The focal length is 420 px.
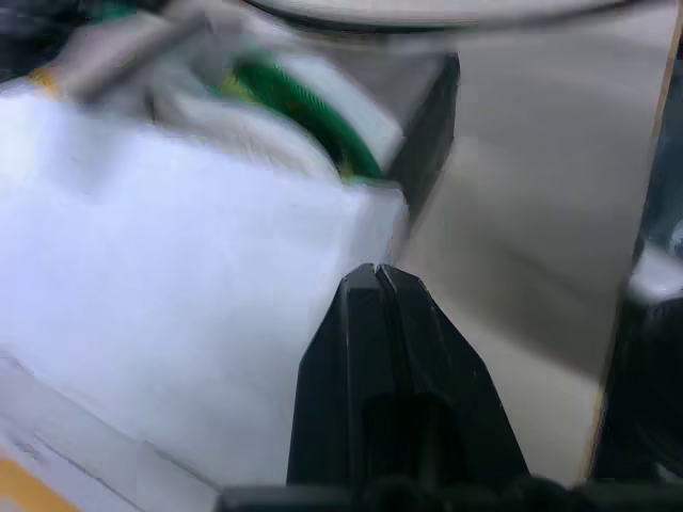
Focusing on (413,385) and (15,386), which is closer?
(413,385)

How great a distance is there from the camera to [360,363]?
6.2cm

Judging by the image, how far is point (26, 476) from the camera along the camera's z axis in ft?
0.56

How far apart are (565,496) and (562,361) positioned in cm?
16.0

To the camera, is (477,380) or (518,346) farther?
(518,346)

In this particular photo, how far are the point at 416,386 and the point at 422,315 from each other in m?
0.01

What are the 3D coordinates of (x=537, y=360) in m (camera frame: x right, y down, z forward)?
(0.089, 0.047, 0.189)

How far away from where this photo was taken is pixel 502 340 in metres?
0.19

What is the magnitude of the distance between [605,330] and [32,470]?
0.26 meters

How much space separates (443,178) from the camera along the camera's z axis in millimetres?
255

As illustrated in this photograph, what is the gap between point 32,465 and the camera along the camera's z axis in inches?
6.73

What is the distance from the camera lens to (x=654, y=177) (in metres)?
0.25

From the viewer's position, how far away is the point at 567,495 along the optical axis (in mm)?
49

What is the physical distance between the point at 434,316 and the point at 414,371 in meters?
0.01

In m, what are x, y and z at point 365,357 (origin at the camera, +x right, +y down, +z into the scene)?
(0.004, 0.015, 0.063)

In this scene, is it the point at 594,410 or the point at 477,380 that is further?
the point at 594,410

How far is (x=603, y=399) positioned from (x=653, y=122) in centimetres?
20.6

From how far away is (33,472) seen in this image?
0.17 meters

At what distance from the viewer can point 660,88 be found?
30.0cm

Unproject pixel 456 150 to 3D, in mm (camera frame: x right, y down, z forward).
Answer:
(74, -68, 269)
